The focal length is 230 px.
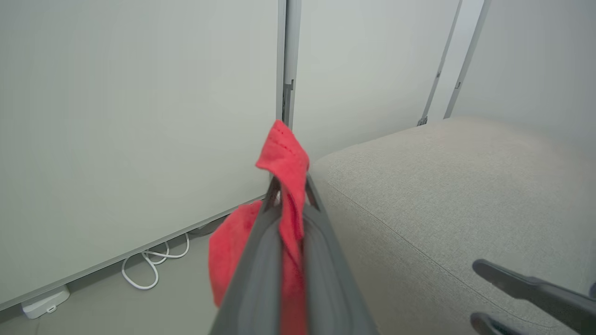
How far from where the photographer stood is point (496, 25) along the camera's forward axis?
101.5cm

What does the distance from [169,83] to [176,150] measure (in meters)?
0.167

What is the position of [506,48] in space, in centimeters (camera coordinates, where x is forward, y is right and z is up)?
(100.8, 96.6, 52.2)

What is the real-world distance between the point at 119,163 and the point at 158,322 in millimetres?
393

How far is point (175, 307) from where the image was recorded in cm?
56.4

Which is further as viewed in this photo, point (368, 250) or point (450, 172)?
point (450, 172)

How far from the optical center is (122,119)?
0.482 meters

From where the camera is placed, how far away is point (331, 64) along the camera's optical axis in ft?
2.582

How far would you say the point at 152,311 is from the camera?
552mm

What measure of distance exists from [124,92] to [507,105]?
59.23 inches

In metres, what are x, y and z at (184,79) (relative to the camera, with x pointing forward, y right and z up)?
(0.527, -0.267, 0.192)

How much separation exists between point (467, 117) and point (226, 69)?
106.8 cm

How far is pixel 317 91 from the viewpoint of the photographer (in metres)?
0.807

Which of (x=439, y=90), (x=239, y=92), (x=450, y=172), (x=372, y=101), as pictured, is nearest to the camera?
(x=450, y=172)

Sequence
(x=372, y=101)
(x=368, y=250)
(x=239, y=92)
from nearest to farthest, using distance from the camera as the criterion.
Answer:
(x=368, y=250)
(x=239, y=92)
(x=372, y=101)

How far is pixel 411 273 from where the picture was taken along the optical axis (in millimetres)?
357

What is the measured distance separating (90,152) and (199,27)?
36.3 centimetres

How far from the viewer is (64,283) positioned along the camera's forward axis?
53.3cm

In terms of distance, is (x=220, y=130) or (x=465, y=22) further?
(x=465, y=22)

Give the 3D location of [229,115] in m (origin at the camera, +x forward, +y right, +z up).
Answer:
(0.637, -0.193, 0.128)

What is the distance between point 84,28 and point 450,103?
1.546 m

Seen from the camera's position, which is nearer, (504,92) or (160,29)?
(160,29)

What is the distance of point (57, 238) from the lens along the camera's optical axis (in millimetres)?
488
